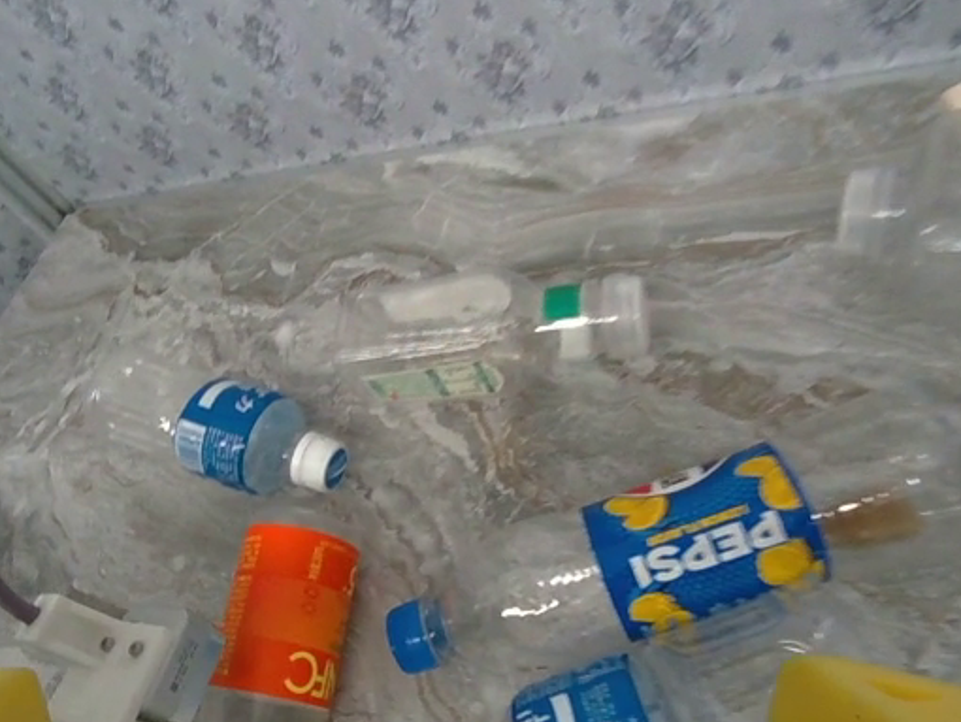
The Pepsi bottle located at (701, 541): which way does the small blue-labelled bottle located at (240, 438) have to move to get there, right or left?
=> Right
Moving the small blue-labelled bottle located at (240, 438) so it sits at the Pepsi bottle located at (701, 541): farther from the camera, or closer to the camera?
=> Closer
